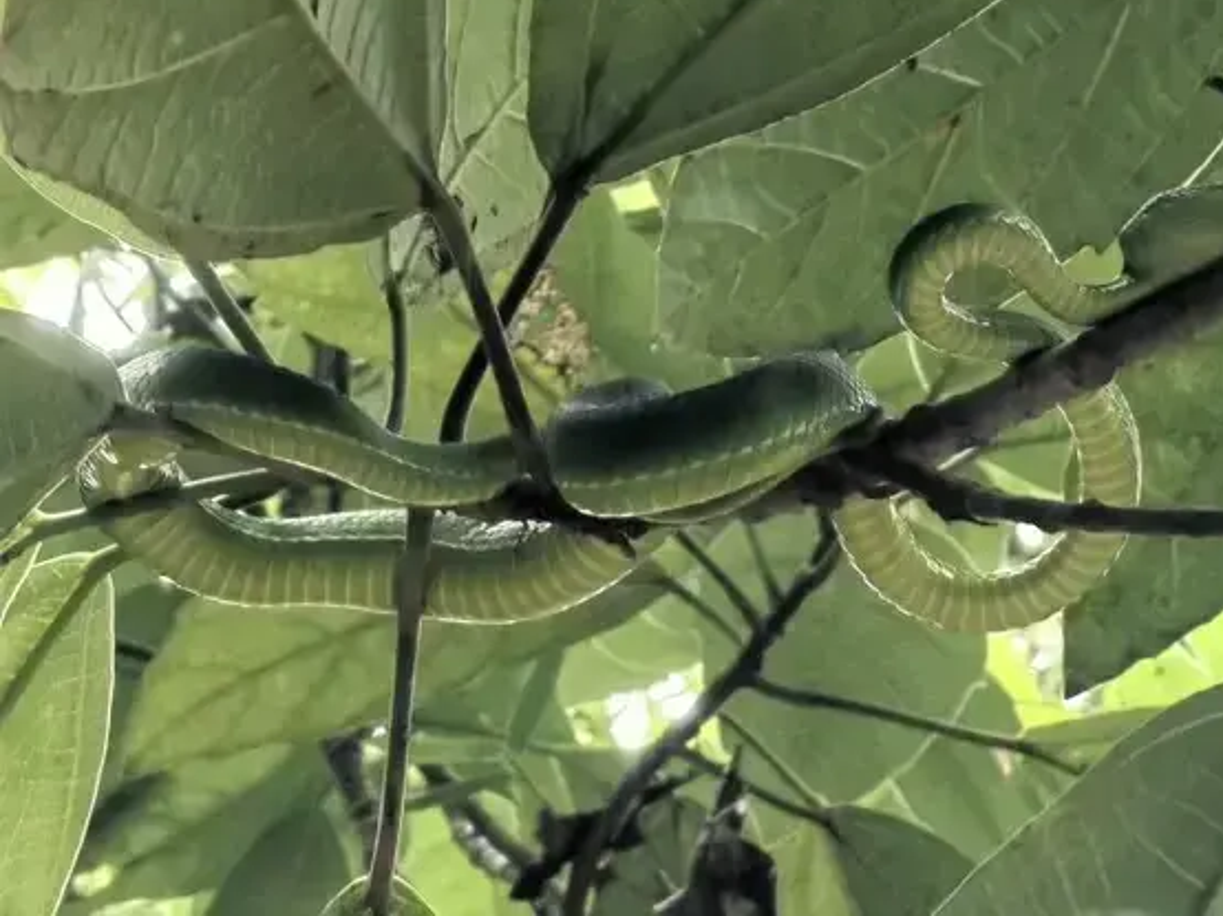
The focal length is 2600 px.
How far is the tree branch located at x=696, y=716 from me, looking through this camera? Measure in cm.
Approx. 55.8cm.
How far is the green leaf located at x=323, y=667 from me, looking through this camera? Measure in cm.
Approx. 57.0cm.
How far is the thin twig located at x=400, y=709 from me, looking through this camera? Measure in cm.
Approx. 40.8cm.
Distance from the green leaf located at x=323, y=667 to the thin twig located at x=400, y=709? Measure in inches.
Approx. 6.6in.
